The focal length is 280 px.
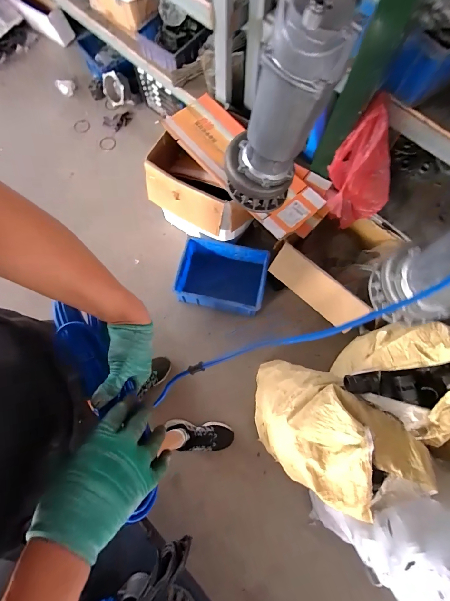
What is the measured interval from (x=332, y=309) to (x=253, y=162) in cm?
76.2

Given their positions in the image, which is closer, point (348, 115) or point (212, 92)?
point (348, 115)

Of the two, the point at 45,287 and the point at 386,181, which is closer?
the point at 45,287

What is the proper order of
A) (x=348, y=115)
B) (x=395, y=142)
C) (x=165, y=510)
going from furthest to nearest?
1. (x=165, y=510)
2. (x=395, y=142)
3. (x=348, y=115)

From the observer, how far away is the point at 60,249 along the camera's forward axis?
32.3 cm

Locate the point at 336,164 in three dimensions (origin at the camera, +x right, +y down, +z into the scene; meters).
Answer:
(0.368, -0.450, 0.944)

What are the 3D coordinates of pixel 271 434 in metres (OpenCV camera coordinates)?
(0.162, 0.467, 0.996)

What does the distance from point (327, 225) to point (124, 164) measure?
125.6 cm

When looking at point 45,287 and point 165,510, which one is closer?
point 45,287

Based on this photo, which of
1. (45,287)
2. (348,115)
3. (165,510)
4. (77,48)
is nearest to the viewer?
(45,287)

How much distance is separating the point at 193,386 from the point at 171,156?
3.580ft

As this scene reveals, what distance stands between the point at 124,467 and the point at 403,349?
86.2cm

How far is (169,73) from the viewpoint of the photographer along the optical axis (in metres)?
1.35

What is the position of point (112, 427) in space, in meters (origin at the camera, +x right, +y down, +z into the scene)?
(-0.140, 0.158, 0.356)

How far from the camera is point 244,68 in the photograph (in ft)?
3.74

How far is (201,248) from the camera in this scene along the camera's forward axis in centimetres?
148.6

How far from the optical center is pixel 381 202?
3.317 ft

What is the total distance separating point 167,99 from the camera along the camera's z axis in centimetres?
155.5

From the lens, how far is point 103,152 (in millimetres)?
1742

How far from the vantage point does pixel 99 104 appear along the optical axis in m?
1.82

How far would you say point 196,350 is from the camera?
1467 millimetres

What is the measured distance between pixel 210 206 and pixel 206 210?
0.03m

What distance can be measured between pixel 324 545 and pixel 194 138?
5.566ft
